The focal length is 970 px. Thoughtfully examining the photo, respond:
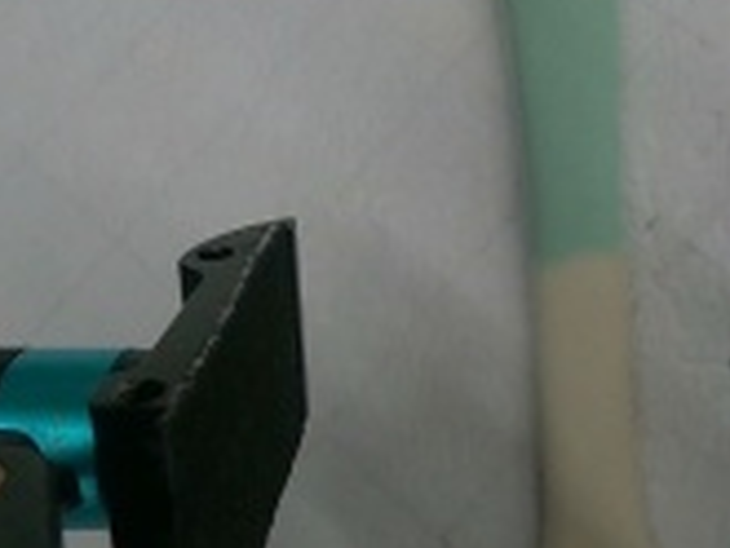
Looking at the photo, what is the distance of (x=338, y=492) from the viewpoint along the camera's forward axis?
4.79 inches

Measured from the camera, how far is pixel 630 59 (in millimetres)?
126

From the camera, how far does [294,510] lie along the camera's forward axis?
12.2 cm

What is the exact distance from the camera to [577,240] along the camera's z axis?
12.1 centimetres

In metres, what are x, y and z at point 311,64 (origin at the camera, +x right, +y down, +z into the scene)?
(-0.007, -0.030, 0.136)

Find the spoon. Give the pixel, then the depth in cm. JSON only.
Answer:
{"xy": [572, 298], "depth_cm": 11.9}

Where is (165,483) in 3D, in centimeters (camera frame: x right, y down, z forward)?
(-1.3, 1.4, 6.7)

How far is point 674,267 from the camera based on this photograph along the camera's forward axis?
0.390ft

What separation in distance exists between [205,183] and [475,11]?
0.145ft

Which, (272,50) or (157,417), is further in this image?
(272,50)

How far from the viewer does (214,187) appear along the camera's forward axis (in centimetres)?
13.5

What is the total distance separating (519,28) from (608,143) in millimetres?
21

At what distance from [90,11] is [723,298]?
99mm

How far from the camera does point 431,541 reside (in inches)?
4.64

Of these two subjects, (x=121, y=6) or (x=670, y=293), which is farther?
(x=121, y=6)

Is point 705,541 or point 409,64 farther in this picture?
point 409,64

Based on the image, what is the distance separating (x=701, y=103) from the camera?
4.84 inches

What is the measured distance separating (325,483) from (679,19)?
7.7 cm
